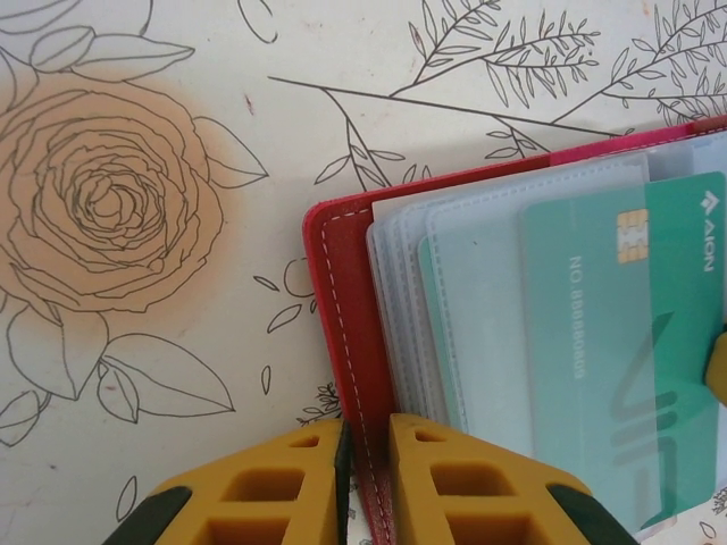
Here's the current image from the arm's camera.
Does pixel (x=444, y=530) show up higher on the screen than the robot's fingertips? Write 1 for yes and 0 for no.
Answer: 0.
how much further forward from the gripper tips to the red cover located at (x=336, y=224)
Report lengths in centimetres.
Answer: I'd say 1.2 cm.
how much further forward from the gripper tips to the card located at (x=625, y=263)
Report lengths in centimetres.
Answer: I'd say 1.8 cm.
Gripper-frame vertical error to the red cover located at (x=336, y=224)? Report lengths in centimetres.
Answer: Move the gripper 4.3 cm up.
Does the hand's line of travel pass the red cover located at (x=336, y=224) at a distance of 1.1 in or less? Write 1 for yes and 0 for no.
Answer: 0
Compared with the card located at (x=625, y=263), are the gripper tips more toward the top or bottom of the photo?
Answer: The gripper tips are closer to the bottom edge than the card located at (x=625, y=263).
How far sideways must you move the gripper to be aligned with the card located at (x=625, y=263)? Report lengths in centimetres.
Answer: It comes to 5.5 cm right.
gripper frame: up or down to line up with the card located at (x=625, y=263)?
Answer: It's up.
